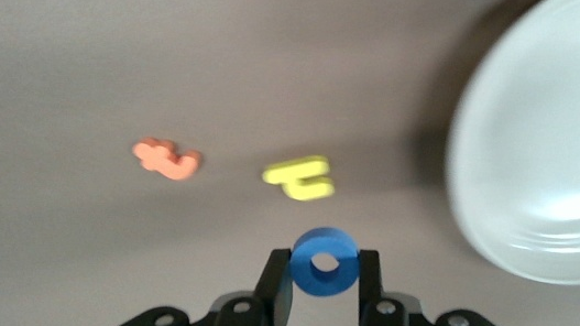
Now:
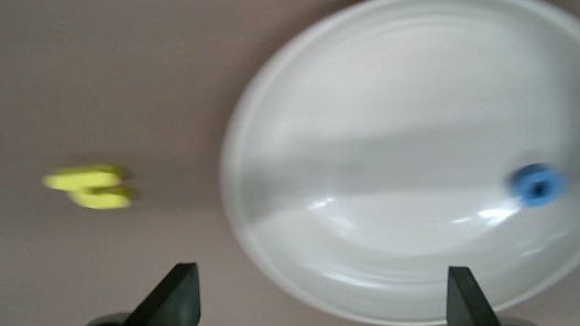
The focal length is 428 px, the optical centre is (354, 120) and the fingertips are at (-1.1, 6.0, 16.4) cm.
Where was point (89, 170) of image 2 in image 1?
[303, 161]
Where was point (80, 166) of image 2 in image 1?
[294, 159]
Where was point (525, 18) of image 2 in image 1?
out of view
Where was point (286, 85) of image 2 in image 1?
[508, 58]
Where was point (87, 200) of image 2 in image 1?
[297, 192]
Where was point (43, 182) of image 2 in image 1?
[262, 177]
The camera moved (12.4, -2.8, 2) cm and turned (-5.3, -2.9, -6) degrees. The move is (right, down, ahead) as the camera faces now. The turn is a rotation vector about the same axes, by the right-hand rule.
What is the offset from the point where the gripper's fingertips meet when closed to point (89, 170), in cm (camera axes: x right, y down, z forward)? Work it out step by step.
Same point in image 1: (303, 161)
Lens distortion: small
Corrected for the turn = (303, 161) rotated by (5.3, 2.9, 6) degrees = (323, 117)
Shift in x = 323 - 89 = 234 px
Pixels from centre = 323 - 354 = -31 px
Depth = (focal length * move right - pixels from centre * move ahead) / shift = (428 * 12.4 - (-31) * 2) / 234 = (5307.2 - (-62)) / 234 = 5369.2 / 234 = 22.9 cm
Right of the camera ~ -14.4 cm
Down from the camera ~ 2.7 cm
From the fingertips = (right, down, depth) - fingertips = (-14.4, 2.7, 22.9) - (-1.1, 6.0, 16.4) = (-13.3, -3.3, 6.5) cm
Between the fingers? no
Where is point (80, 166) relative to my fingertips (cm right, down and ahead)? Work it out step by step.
Same point in image 1: (294, 159)
Lens distortion: small
Corrected for the turn = (294, 159) rotated by (5.3, 2.9, 6) degrees = (314, 114)
Shift in x = 314 - 80 = 234 px
Pixels from centre = 314 - 354 = -40 px
Depth = (focal length * move right - pixels from centre * move ahead) / shift = (428 * 12.4 - (-40) * 2) / 234 = (5307.2 - (-80)) / 234 = 5387.2 / 234 = 23.0 cm
Right of the camera ~ -14.9 cm
Down from the camera ~ 2.5 cm
From the fingertips = (right, down, depth) - fingertips = (-14.9, 2.5, 23.0) - (-1.1, 6.0, 16.4) = (-13.8, -3.5, 6.6) cm
Between the fingers? no
